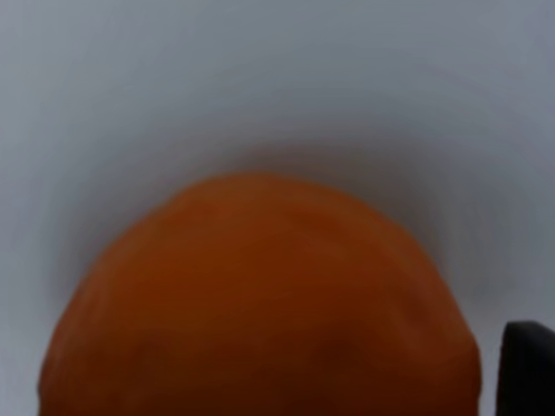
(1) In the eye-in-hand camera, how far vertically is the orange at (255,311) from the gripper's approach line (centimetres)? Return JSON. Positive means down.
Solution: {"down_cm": -2.2}
